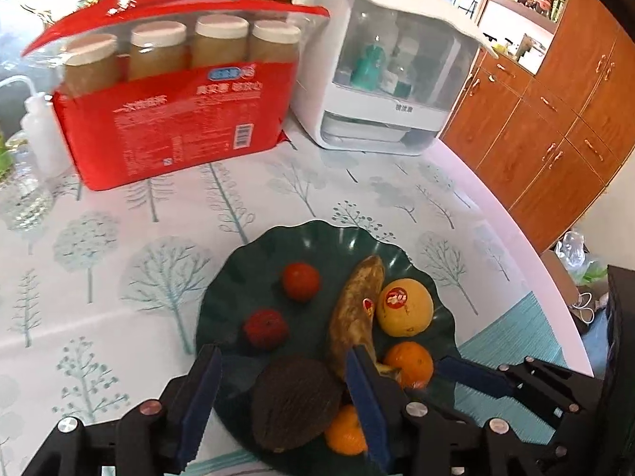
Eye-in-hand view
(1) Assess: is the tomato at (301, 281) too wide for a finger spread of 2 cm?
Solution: yes
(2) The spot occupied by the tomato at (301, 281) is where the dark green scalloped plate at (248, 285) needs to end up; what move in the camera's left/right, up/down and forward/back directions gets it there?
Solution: 4.6 cm to the right; 0.4 cm up; 0.3 cm back
